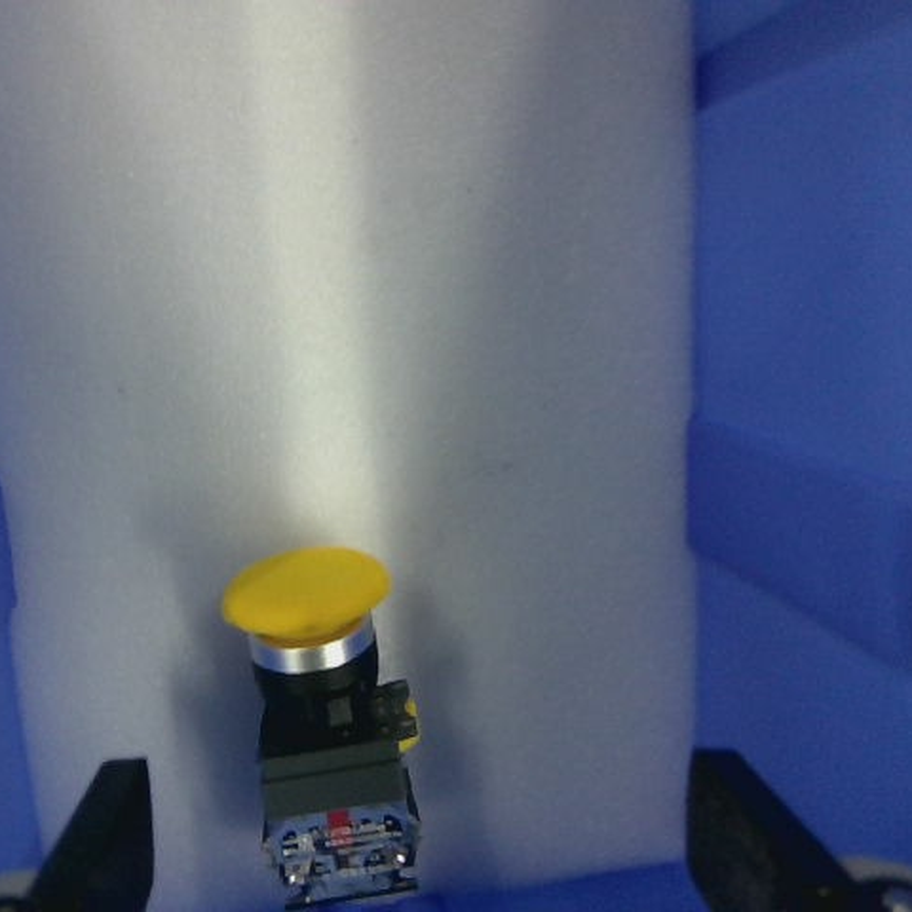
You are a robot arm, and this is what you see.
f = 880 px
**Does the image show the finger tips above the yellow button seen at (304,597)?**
no

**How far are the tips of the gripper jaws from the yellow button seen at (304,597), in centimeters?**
5.3cm

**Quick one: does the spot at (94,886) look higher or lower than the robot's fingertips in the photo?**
lower

